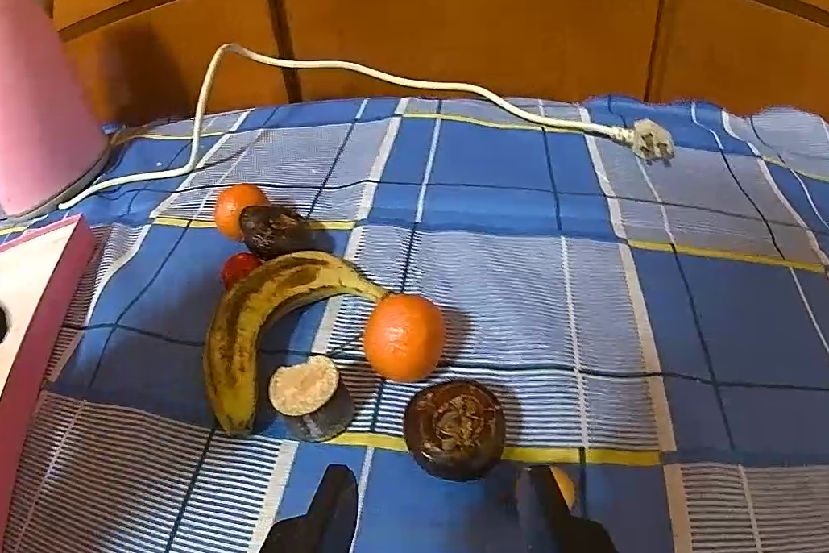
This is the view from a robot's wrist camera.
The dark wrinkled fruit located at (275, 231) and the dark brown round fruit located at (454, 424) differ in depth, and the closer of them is the dark brown round fruit.
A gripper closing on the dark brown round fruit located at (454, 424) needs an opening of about 4.2 cm.
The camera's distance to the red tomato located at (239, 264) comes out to 27.1 cm.
